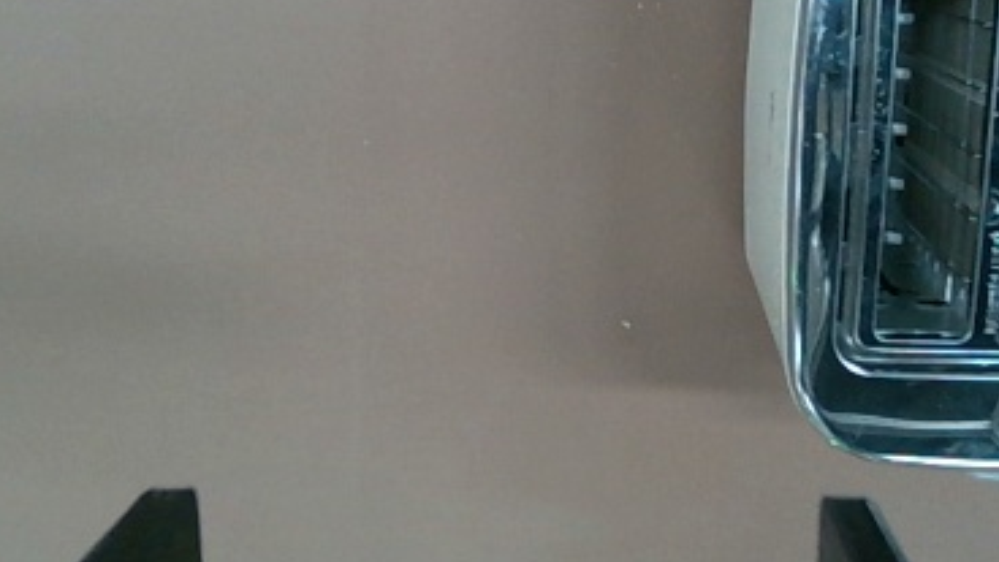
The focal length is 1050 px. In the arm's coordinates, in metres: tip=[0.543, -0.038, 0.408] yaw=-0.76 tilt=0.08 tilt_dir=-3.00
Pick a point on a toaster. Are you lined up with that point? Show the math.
Toaster: pixel (994, 4)
Where the gripper would land: (598, 112)
Error right in the picture ≈ 0.147 m
Error up in the picture ≈ 0.067 m
Picture right, in the arm's axes = (cos(yaw), sin(yaw)) = (cos(-0.76), sin(-0.76)) = (0.725, -0.689)
Picture up, in the arm's axes = (-sin(yaw), cos(yaw)) = (0.689, 0.725)
Move = error right × picture right + error up × picture up = 0.147 × (0.725, -0.689) + 0.067 × (0.689, 0.725) = (0.153, -0.053) m
New position = tip + move = (0.543, -0.038) + (0.153, -0.053) = (0.696, -0.091) m
Distance to move = √(0.153² + (-0.053)²) = 0.162 m
Lined up (within 0.02 m)? 0.162 ≥ 0.02, so no
